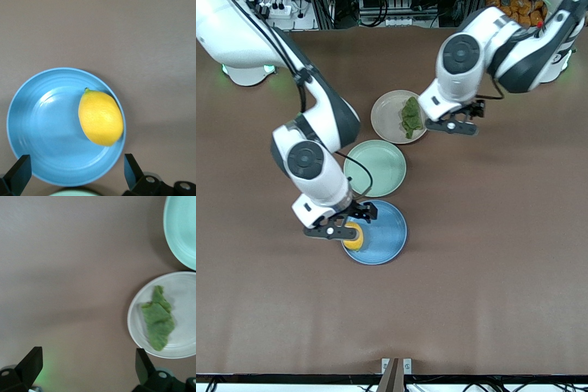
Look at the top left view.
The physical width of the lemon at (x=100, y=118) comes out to 6 centimetres.
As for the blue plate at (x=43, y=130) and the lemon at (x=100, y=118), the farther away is the blue plate.
